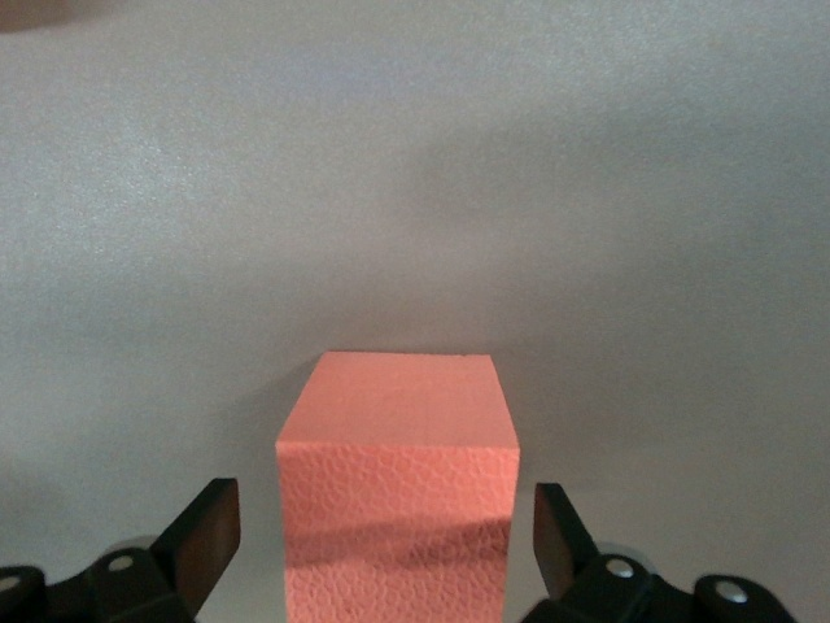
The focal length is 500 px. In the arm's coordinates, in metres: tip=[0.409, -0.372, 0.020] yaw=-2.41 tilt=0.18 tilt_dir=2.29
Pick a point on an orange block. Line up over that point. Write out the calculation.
Orange block: pixel (396, 488)
Where the gripper would land: (387, 507)
Error right in the image ≈ 0.005 m
Error up in the image ≈ 0.029 m
Image right, in the arm's axes = (cos(yaw), sin(yaw)) = (cos(-2.41), sin(-2.41)) = (-0.744, -0.668)
Image up, in the arm's axes = (-sin(yaw), cos(yaw)) = (0.668, -0.744)
Move = error right * image right + error up * image up = 0.005 * (-0.744, -0.668) + 0.029 * (0.668, -0.744) = (0.016, -0.025) m
Goal = tip + move = (0.409, -0.372) + (0.016, -0.025) = (0.425, -0.397) m
Length of the move = sqrt(0.016^2 + (-0.025)^2) = 0.030 m
Lined up before the move (within 0.02 m)? 0.030 >= 0.02, so no
